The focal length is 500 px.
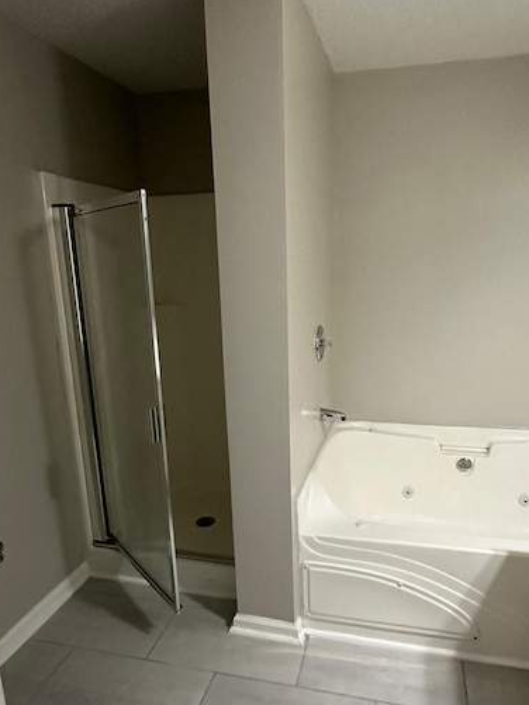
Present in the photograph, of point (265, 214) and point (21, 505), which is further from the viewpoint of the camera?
point (21, 505)

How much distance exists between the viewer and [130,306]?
200cm

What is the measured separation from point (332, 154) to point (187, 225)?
0.93 m

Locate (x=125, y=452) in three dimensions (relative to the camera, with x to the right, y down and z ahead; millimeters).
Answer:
(-609, 452, 2261)

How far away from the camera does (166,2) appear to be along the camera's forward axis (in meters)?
1.80

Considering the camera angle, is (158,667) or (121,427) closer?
(158,667)

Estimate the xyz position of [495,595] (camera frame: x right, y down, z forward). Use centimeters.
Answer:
(85, 89, 172)

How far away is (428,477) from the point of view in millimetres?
2511

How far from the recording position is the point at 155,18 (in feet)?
6.30

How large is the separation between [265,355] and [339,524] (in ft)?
2.53

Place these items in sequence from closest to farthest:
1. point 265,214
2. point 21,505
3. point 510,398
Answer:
point 265,214 < point 21,505 < point 510,398

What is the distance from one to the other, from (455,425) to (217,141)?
6.10ft

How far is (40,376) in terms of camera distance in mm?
2175

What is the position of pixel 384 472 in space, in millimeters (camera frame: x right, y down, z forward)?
(646, 638, 2573)

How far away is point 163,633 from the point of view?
2.01m

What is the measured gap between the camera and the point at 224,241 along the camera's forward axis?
5.55 feet

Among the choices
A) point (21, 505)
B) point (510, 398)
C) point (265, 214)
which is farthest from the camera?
point (510, 398)

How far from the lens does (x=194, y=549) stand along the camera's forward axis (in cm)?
250

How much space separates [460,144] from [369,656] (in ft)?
7.47

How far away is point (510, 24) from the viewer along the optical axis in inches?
75.7

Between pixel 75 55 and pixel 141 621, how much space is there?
2458 mm

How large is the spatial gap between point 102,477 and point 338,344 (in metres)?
1.36
